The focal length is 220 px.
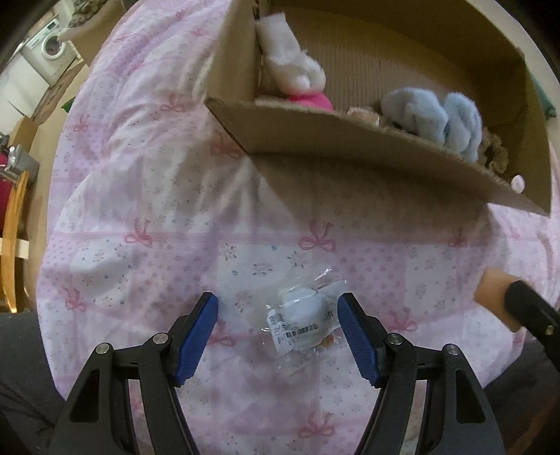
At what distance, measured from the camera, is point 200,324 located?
0.299 feet

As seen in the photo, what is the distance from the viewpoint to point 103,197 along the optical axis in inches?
5.08

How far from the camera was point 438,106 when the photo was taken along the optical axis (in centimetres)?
9.1

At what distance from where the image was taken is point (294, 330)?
114mm

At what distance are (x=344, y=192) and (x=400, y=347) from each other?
0.107 m

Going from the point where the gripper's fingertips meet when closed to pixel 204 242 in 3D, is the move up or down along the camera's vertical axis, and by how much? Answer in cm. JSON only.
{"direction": "up", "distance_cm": 3.2}

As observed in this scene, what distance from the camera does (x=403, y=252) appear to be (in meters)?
0.139

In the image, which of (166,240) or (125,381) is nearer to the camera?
(125,381)

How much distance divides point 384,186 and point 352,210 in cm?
3.6

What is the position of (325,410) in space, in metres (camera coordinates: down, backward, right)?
(0.113, -0.106, 0.031)

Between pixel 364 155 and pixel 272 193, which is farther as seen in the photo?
pixel 272 193

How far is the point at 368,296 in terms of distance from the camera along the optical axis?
0.132 metres

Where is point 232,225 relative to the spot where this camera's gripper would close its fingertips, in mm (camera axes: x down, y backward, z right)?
(-42, 0, -27)

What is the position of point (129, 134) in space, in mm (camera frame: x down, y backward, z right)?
(-90, -140, -130)

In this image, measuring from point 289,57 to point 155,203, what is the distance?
0.423ft

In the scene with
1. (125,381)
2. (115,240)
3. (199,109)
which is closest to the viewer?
(125,381)

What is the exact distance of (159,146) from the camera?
5.12 inches

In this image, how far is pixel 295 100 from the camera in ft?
0.392

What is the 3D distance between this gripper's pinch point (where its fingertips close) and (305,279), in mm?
20

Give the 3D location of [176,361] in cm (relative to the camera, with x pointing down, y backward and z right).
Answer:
(4.5, -6.4, -3.7)

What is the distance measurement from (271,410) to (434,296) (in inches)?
5.73

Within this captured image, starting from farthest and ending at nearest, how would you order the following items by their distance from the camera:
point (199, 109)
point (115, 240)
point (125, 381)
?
point (199, 109) → point (115, 240) → point (125, 381)

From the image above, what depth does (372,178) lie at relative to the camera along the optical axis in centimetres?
14.6

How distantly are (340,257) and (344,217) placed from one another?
0.027 m

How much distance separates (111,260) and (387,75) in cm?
27.9

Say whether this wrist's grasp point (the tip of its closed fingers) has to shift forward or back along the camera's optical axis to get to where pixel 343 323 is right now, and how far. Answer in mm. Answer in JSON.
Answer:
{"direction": "back", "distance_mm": 27}
